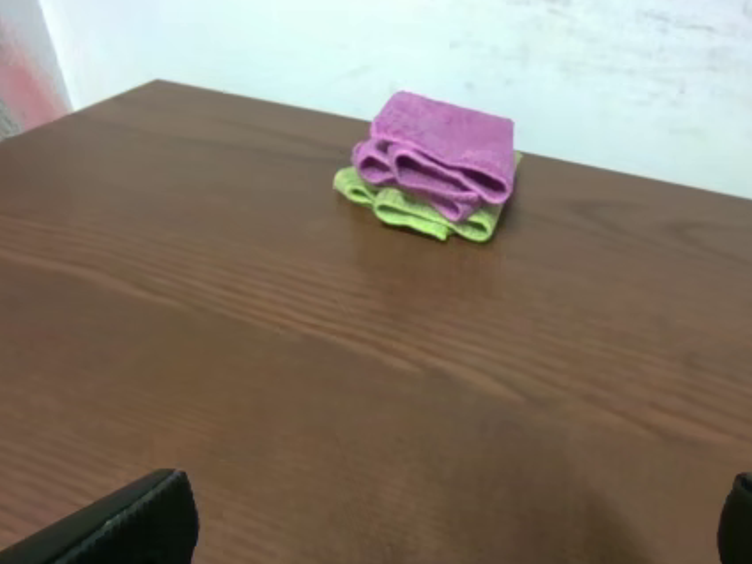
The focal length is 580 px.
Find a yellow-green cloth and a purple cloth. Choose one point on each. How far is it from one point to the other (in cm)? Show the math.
Yellow-green cloth: pixel (404, 211), depth ~ 44.2 cm
Purple cloth: pixel (439, 154), depth ~ 41.8 cm
Offset across the image ~ 4.7 cm
Depth offset = 44.2 - 41.8 = 2.4 cm
Total distance = sqrt(offset across the image**2 + depth offset**2) = sqrt(4.7**2 + 2.4**2) = 5.3 cm
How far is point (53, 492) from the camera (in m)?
0.26
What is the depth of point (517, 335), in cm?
37.4
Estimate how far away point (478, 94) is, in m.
0.64
